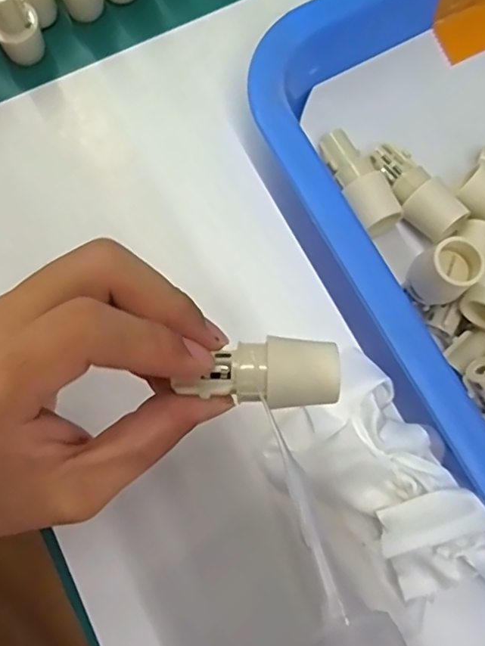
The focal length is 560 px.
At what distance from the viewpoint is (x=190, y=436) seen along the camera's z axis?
257mm

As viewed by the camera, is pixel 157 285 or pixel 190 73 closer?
pixel 157 285

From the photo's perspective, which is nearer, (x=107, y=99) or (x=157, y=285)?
(x=157, y=285)

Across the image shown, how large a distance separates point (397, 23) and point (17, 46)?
0.193m

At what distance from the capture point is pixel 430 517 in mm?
230

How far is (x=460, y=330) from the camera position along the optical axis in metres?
0.260

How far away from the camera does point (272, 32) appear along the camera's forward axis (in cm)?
26.0

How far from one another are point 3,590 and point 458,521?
33.0cm

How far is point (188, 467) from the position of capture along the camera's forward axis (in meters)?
0.256

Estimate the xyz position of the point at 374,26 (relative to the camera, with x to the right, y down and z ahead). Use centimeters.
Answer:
(6.6, -14.8, 27.8)

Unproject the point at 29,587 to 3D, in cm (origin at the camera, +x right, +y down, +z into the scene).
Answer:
(-15.4, 19.2, 40.5)

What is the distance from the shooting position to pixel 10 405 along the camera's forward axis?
152mm

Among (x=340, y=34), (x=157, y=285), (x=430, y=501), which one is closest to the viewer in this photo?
(x=157, y=285)

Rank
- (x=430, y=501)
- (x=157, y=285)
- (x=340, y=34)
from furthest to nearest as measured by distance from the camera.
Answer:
(x=340, y=34) > (x=430, y=501) > (x=157, y=285)

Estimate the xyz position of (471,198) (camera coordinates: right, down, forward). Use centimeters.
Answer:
(10.5, -5.7, 26.1)

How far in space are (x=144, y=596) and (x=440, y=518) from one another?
0.129 meters

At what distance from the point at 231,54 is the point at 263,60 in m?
0.036

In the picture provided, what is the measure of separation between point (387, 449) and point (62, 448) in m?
0.138

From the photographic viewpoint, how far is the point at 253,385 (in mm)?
175

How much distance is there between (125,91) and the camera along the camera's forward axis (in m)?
0.289

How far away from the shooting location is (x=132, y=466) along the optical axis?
7.08 inches

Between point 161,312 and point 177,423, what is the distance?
0.119 ft
